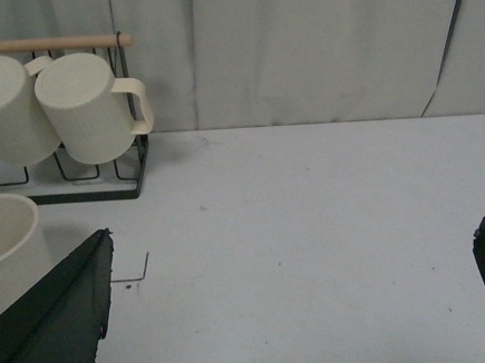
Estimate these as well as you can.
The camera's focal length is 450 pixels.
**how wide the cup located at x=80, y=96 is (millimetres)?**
94 mm

